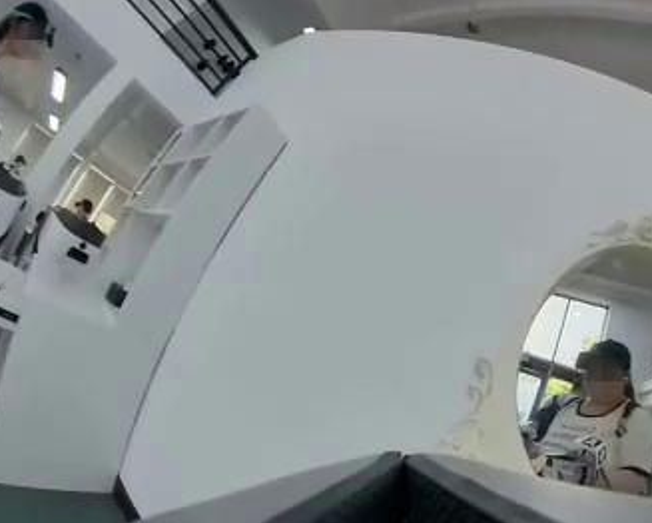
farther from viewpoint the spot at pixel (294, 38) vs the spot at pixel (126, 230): The spot at pixel (294, 38)
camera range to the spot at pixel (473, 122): 95.1 centimeters
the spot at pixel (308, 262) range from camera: 101.0 centimeters
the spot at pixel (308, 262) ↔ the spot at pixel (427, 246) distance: 40.5 centimeters
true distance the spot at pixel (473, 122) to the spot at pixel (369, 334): 82.8 centimeters
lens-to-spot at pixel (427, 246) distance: 78.3 centimeters
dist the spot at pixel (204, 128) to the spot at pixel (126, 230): 74.3 centimeters
